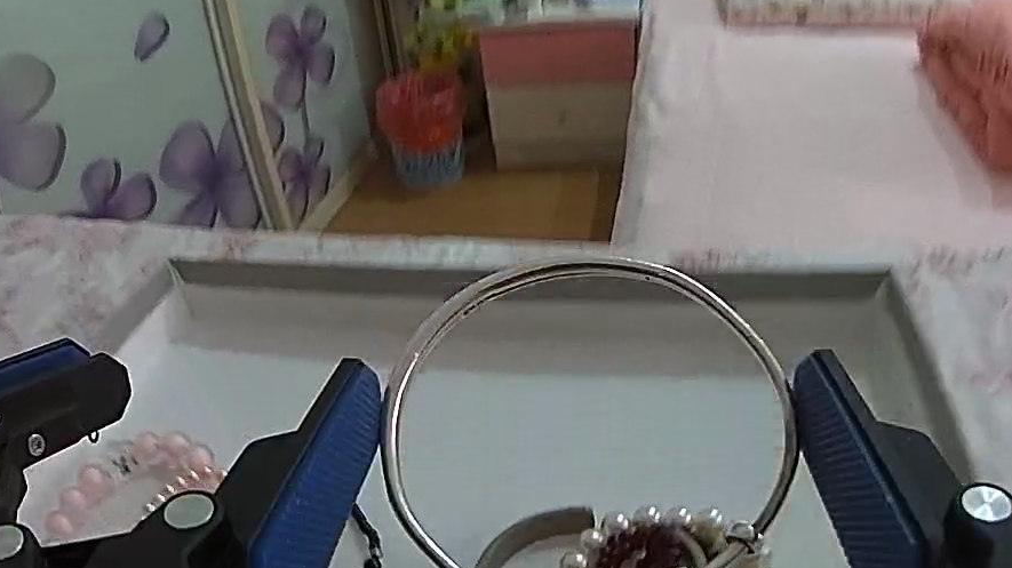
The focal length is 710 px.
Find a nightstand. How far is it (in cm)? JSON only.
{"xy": [555, 72], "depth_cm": 194.1}
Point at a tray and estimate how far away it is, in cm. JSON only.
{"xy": [605, 398], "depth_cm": 25.4}
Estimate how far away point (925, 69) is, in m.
1.333
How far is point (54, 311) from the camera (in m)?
0.320
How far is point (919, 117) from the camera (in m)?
1.174
